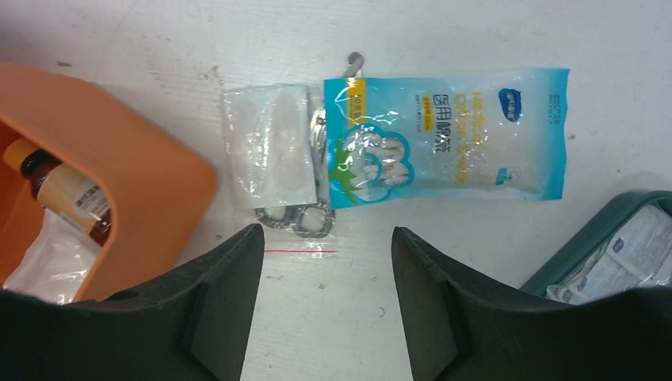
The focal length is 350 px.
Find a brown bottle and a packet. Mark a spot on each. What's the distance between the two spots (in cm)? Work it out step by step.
Brown bottle: pixel (66, 192), depth ≈ 24.0 cm
Packet: pixel (453, 135), depth ≈ 23.6 cm
Offset in the image plane ≈ 27.4 cm
Depth offset = 24.0 - 23.6 = 0.4 cm
Distance = √(offset in the image plane² + depth offset²) = √(27.4² + 0.4²) = 27.4 cm
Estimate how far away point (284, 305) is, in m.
0.288
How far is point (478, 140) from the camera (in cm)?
23.7
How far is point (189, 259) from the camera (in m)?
0.289
